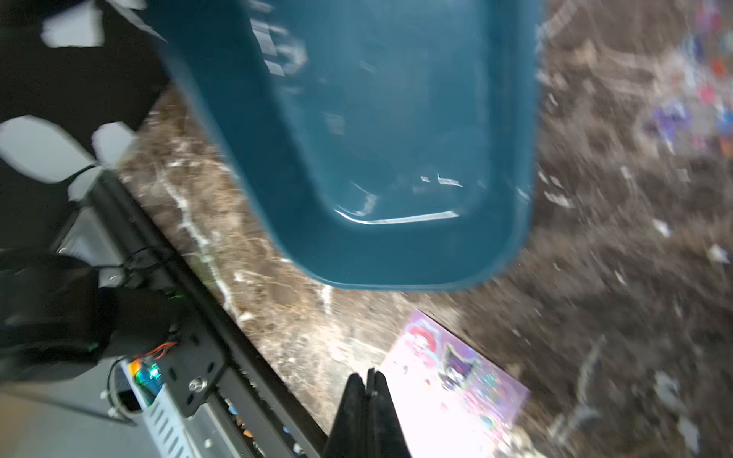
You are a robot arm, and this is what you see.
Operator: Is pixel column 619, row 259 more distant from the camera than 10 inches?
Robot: No
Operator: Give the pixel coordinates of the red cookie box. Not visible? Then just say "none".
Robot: none
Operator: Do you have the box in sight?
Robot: Yes
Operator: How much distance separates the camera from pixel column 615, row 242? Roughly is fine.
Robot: 7 inches
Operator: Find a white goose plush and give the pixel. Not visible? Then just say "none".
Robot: none
